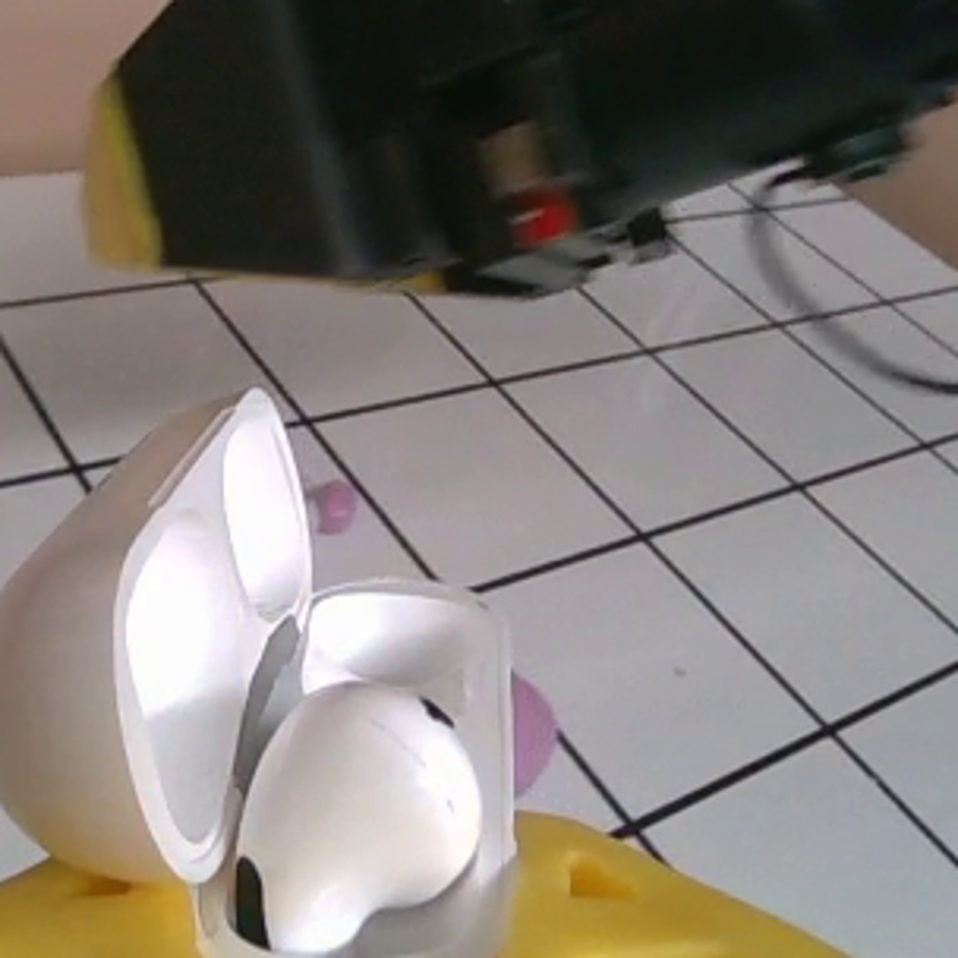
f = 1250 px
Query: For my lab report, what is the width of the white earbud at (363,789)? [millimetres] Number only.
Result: 15
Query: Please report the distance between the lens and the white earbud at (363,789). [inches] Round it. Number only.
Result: 3
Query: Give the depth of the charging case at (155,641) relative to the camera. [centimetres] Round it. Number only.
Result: 8
